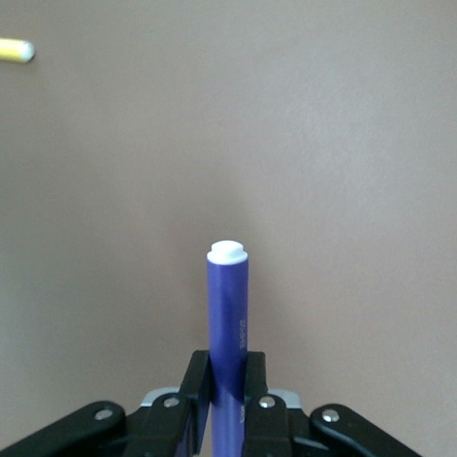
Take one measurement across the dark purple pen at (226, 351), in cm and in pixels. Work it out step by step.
True size ≈ 1.5 cm
Endpoints: (209, 351), (247, 351)
Size in pixels = 247 − 209 = 38 px
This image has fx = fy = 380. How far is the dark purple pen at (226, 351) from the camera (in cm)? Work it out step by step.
Depth = focal length × true size ÷ size in pixels = 380 × 1.5 ÷ 38 = 15.0 cm
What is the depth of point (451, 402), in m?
0.378
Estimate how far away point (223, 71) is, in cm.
35.5
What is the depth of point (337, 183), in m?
0.360
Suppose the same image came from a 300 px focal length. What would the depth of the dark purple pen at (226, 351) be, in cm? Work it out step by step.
Depth = focal length × true size ÷ size in pixels = 300 × 1.5 ÷ 38 = 11.8 cm
